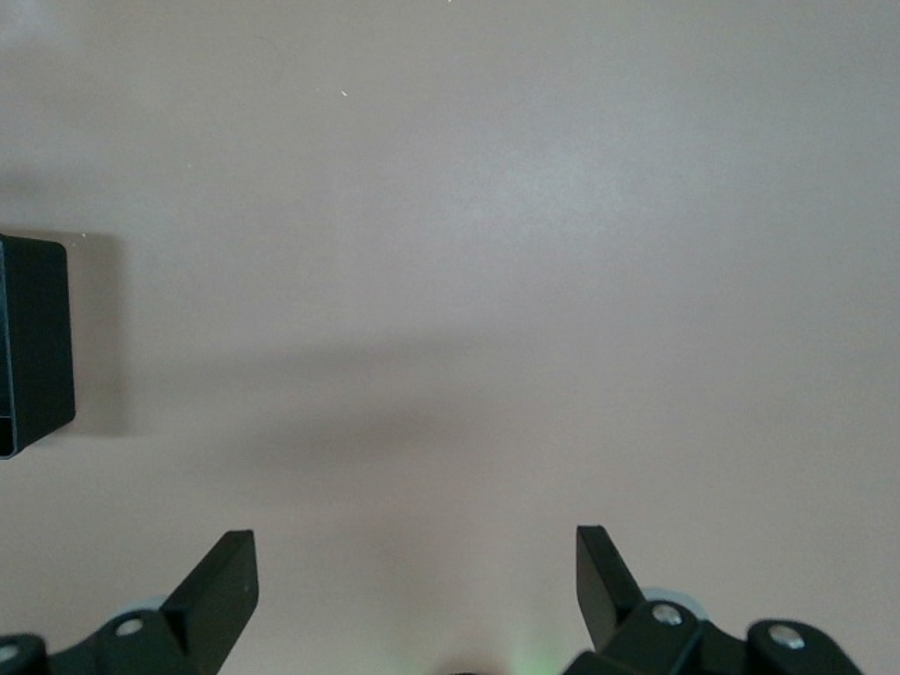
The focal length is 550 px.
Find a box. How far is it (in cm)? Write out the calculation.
Pixel: (35, 346)
Edges: (38, 239), (38, 439)
Size in pixels = 439 - 239 = 200 px
True size: about 22.2 cm
Distance = focal length * true size / size in pixels = 550 * 22.2 / 200 = 61.0 cm
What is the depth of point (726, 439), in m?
0.649
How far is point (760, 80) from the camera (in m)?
0.585
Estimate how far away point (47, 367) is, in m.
0.610
